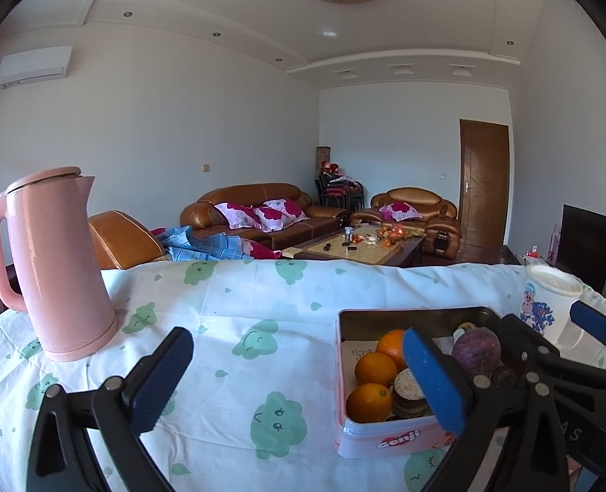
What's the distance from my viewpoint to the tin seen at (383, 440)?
About 0.123m

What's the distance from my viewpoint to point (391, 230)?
About 2.067m

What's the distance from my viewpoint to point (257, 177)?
About 3.408m

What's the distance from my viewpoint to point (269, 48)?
About 2.685m

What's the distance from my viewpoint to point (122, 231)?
About 1.036m

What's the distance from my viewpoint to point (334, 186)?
About 4.041m

